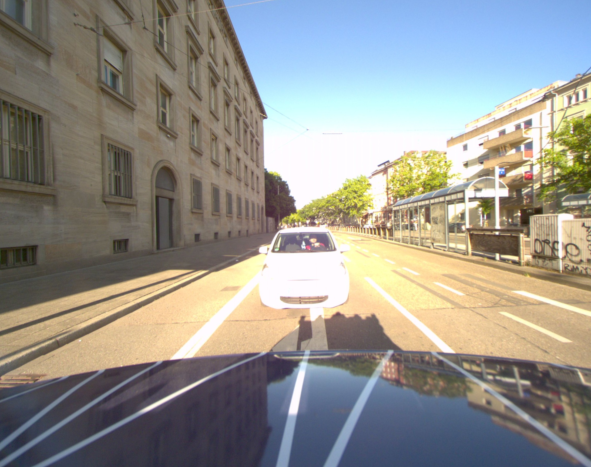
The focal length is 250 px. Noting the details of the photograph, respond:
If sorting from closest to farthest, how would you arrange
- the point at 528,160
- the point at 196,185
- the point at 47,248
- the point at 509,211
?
the point at 47,248 < the point at 196,185 < the point at 528,160 < the point at 509,211

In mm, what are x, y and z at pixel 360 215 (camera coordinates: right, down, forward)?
(17710, -5002, 65961)

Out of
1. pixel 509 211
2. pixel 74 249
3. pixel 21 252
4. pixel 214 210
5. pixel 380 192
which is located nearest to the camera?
pixel 21 252

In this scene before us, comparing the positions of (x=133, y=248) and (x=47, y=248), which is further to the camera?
(x=133, y=248)

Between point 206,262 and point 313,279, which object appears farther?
point 206,262

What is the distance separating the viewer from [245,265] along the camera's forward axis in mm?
10835

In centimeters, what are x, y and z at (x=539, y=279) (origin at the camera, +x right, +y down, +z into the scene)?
(610, 114, 587)

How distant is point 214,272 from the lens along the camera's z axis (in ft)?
29.8

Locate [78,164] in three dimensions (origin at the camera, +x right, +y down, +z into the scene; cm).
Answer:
(-704, -224, 833)

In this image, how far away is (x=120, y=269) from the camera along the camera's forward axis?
29.4ft

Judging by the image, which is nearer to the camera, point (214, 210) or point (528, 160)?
point (214, 210)

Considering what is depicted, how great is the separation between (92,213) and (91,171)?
1.45 m

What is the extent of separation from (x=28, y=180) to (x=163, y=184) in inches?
247

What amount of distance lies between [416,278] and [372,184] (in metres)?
66.3

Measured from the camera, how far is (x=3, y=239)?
6.38 m

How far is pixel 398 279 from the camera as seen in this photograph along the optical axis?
694 cm

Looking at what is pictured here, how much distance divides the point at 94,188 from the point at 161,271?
3700 millimetres

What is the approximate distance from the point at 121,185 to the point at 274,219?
43.8 meters

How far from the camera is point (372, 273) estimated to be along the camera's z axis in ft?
25.9

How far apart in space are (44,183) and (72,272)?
9.00ft

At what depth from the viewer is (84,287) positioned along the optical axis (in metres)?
6.65

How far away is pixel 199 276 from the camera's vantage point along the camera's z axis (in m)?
8.24

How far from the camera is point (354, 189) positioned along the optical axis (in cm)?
6295
